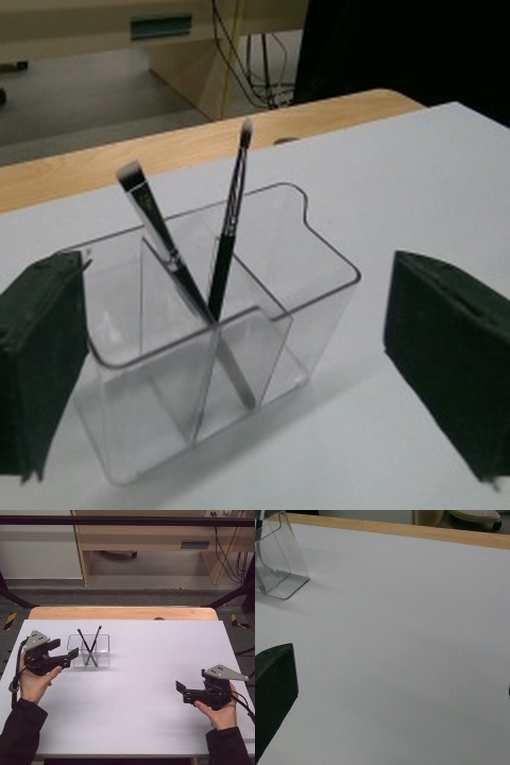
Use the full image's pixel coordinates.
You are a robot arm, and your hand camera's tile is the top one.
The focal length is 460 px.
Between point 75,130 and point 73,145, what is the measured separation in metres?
0.101

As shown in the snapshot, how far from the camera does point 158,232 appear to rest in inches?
7.16

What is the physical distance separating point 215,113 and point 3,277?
156.8 cm

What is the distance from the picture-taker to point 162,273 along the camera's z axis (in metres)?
0.197

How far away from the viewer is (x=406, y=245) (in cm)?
38.9

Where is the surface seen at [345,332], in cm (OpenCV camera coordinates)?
(5.6, 5.0, 30.7)

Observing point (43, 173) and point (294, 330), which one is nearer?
point (294, 330)

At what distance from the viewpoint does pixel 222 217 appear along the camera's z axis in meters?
0.225

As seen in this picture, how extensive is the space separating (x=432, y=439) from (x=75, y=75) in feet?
6.596

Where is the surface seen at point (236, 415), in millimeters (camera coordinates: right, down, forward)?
(-10, 81, 233)

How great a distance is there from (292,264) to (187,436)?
102 mm

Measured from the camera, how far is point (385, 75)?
1.506 meters

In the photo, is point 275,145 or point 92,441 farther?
point 275,145

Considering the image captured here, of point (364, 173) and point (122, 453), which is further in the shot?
point (364, 173)

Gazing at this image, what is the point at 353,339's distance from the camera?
305mm

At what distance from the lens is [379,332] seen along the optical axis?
31.3 centimetres

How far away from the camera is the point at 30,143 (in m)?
1.435
